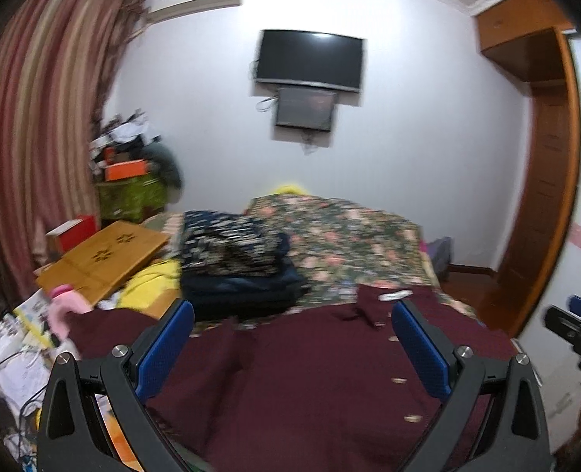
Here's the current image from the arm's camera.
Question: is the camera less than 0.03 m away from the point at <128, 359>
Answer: no

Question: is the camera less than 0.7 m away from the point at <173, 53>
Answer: no

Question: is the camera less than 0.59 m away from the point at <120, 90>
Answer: no

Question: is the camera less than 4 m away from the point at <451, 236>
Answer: yes

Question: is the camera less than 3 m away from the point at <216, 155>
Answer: yes

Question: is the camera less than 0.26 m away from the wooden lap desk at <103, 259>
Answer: no

